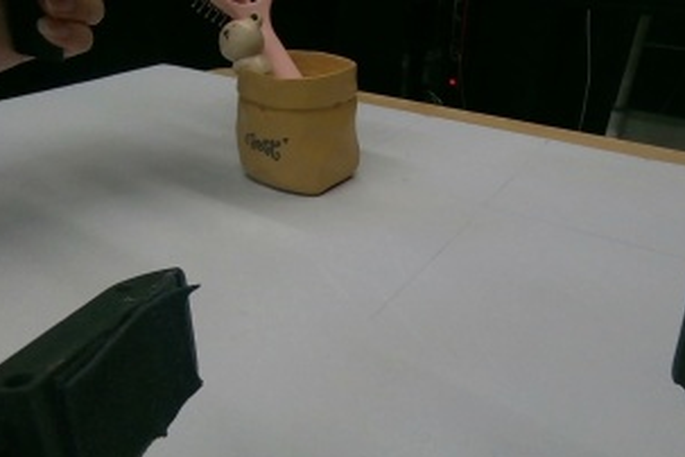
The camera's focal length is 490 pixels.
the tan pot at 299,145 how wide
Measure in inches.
Roughly 3in

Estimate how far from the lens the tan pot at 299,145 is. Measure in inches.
Roughly 12in

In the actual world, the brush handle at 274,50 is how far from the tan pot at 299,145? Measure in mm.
Roughly 63mm

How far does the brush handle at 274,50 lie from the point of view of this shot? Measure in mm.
Roughly 310mm

